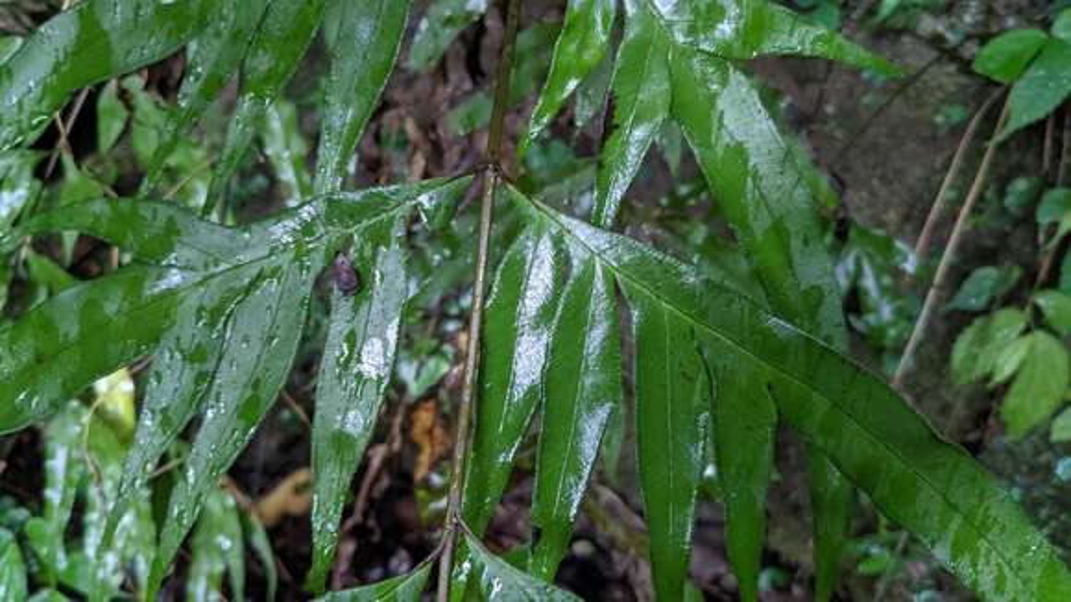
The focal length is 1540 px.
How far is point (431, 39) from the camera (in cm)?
47.6
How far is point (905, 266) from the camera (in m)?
0.557
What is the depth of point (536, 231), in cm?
34.6
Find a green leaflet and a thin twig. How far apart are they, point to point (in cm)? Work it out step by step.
Green leaflet: pixel (353, 383), depth ≈ 33.7 cm
Thin twig: pixel (948, 255), depth ≈ 54.9 cm
Gap in the image plane ≈ 19.0 cm
Depth gap = 54.9 - 33.7 = 21.2 cm
Straight-line distance = sqrt(gap in the image plane^2 + depth gap^2) = sqrt(19.0^2 + 21.2^2) = 28.5 cm
